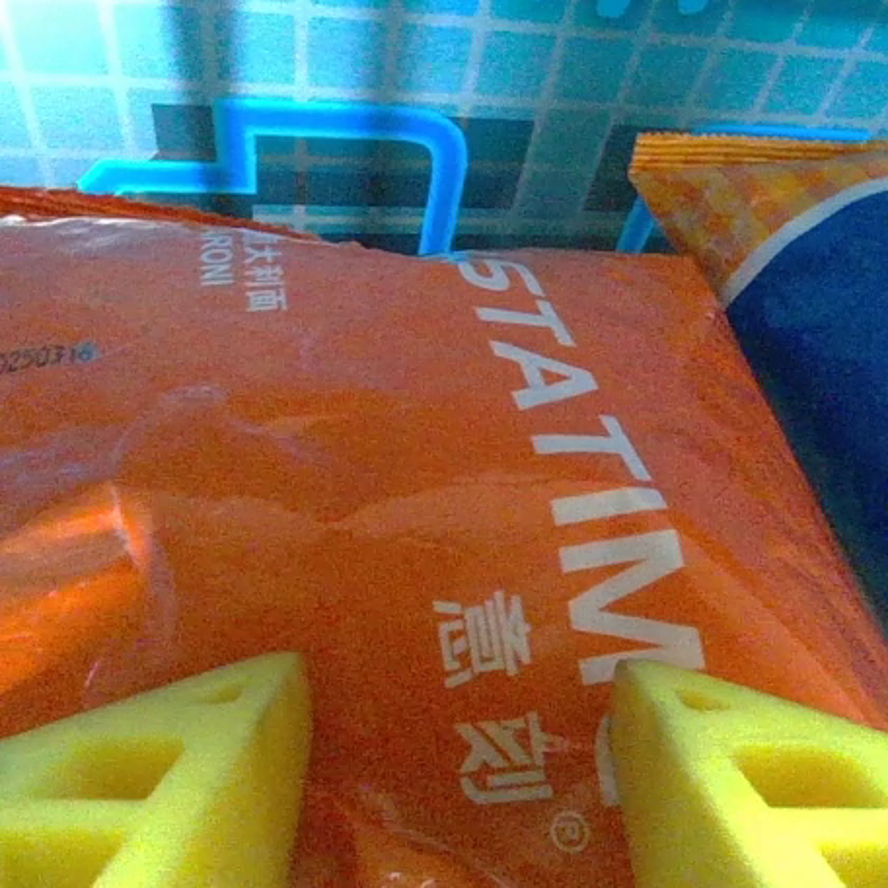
<question>How far are the pincers' tips from the orange bag @ (314, 501)? Tell me briefly.</question>
<answer>roughly 32 mm</answer>
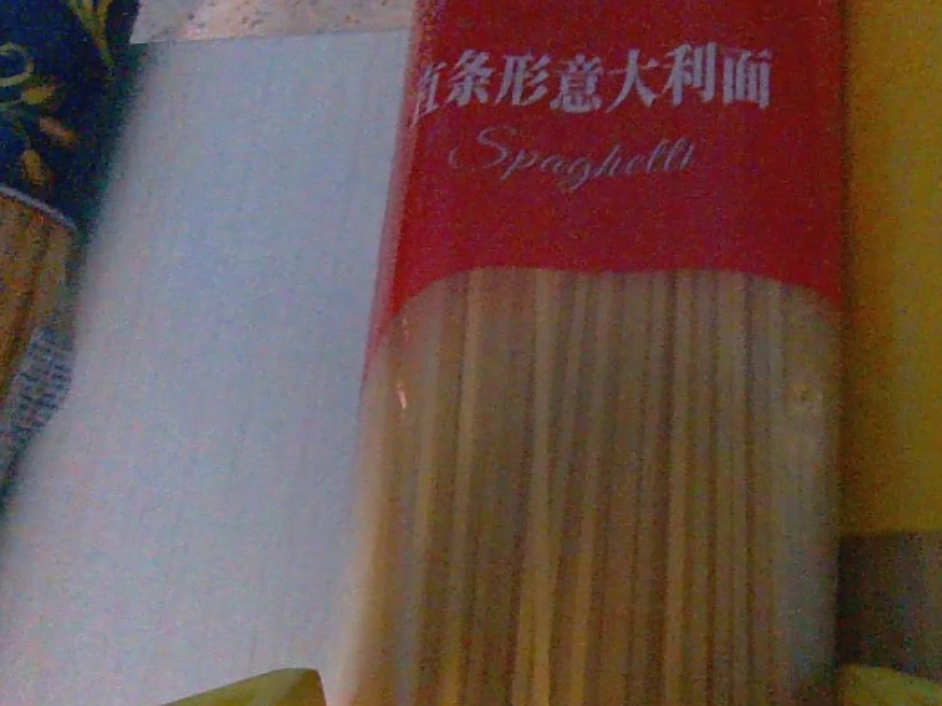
<question>How far are the pincers' tips from the long red spaghetti pack @ (600, 452)? Tell me briefly.</question>
<answer>roughly 33 mm</answer>
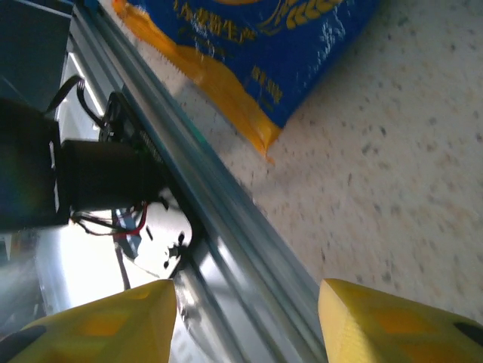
<question>How far are the pincers' tips from the grey metal rail @ (226, 219)? Tell me briefly.</question>
<answer>roughly 117 mm</answer>
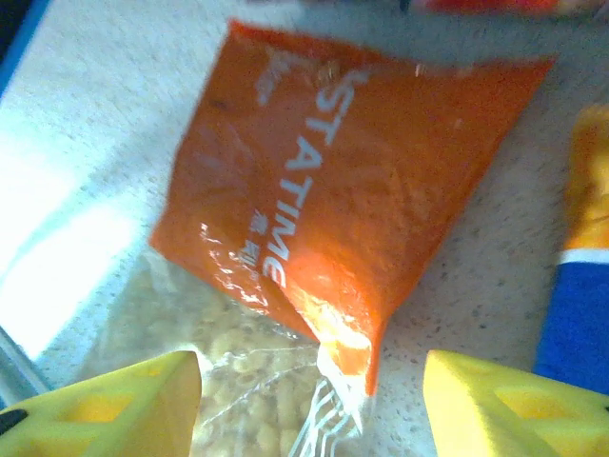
<question>How far are the pincers' tips from the orange bag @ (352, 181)? Tell me briefly.</question>
<answer>roughly 83 mm</answer>
